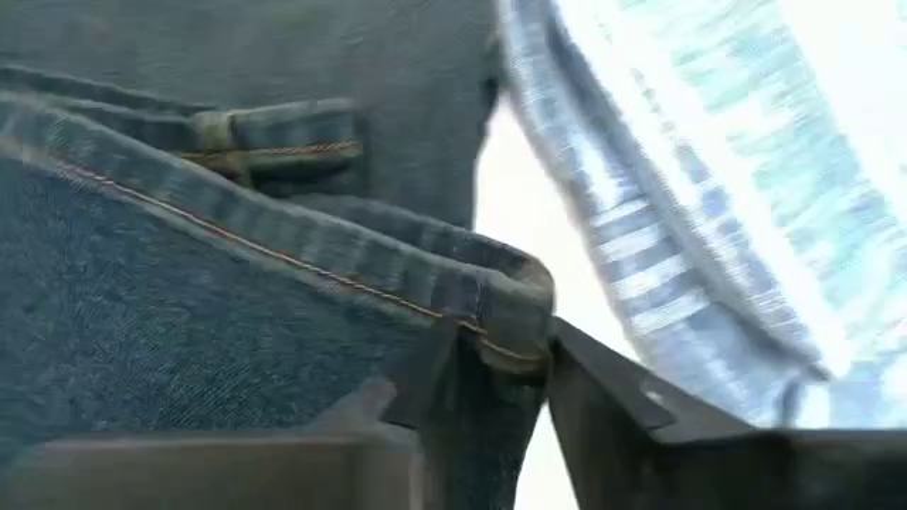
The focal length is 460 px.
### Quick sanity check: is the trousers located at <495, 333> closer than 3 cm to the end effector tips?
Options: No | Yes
Yes

